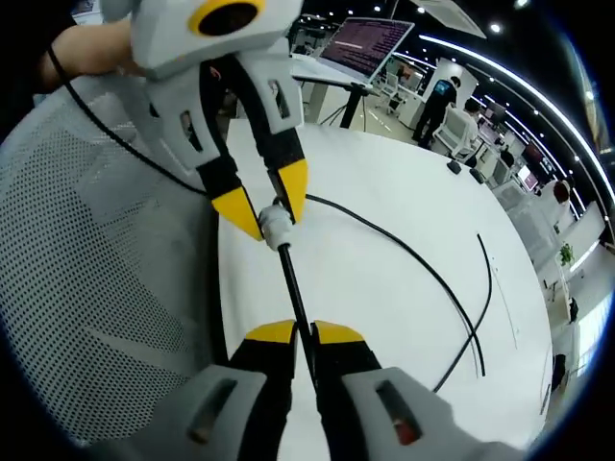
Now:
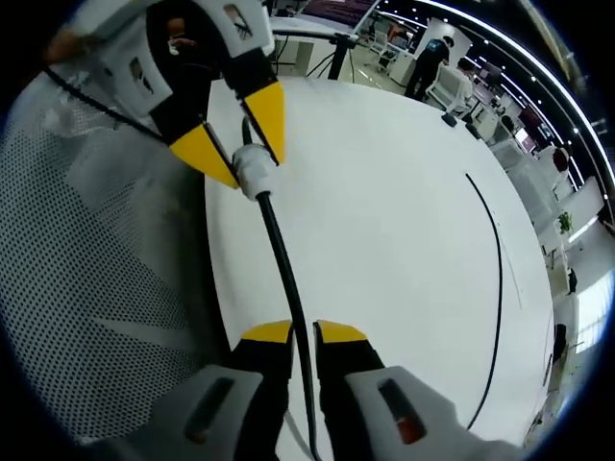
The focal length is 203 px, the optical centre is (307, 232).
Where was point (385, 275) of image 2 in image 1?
[382, 320]
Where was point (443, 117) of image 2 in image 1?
[448, 165]
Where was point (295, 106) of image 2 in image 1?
[309, 152]
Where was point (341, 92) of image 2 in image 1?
[353, 141]
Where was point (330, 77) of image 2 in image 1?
[342, 124]
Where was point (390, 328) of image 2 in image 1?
hidden
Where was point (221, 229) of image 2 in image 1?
[232, 265]
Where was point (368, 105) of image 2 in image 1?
[377, 154]
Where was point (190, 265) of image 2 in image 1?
[199, 295]
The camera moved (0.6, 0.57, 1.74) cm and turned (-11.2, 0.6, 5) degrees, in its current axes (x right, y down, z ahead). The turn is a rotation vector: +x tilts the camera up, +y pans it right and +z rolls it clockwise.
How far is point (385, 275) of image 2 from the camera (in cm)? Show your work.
In image 1: (382, 320)
Lens distortion: too large to triangulate
Depth by eye: about 21.5 cm
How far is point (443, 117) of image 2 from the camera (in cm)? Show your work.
In image 1: (448, 165)
Lens distortion: too large to triangulate
Depth by eye: about 54.5 cm
